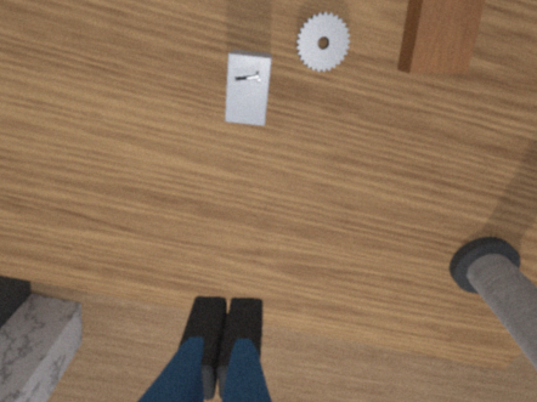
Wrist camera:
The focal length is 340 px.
1. how much to nudge the hand left or right for the gear
Give it in cm.
Right: 6.5 cm.
2. Give the depth of the bolt relative to the camera. Give it in cm.
31.4 cm.
3. What two moves in the plane at right angles to the fingers would put the TCP in line with the block at pixel column 441, row 28? Give it in cm.
Right: 16.5 cm, then up: 6.8 cm.
4. Does the end effector have to travel left to line up with the spot at pixel column 292, row 135?
No.
5. Given the wrist camera frame, should the end effector be moved up or down to point directly at the gear?
Up.
6. hmm, the spot at pixel column 177, row 27... left of my hand or right?
Left.
7. In the direction the gripper is pointing, how far off is the block at pixel column 441, row 28? Give it in cm.
32.3 cm.
